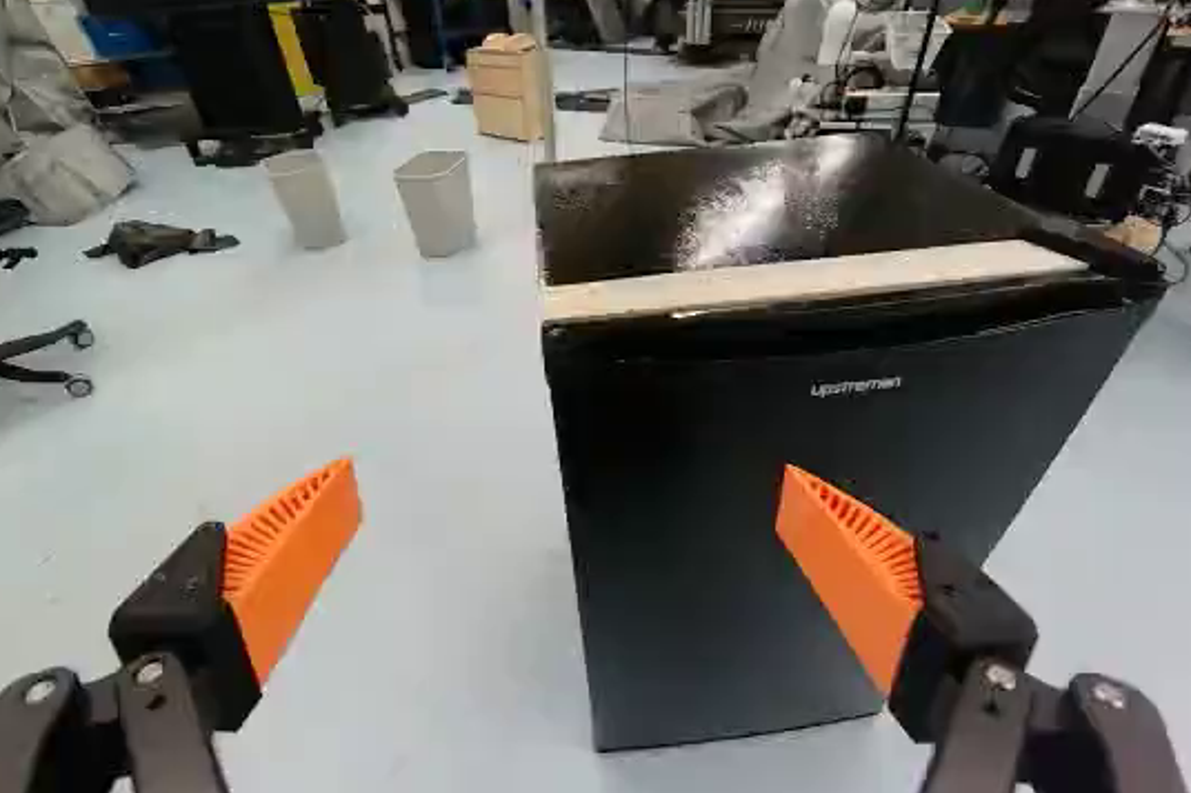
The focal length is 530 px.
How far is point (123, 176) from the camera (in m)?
3.524
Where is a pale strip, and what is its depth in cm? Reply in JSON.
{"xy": [818, 278], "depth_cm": 41.4}
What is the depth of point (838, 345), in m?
0.391
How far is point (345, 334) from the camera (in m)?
1.847
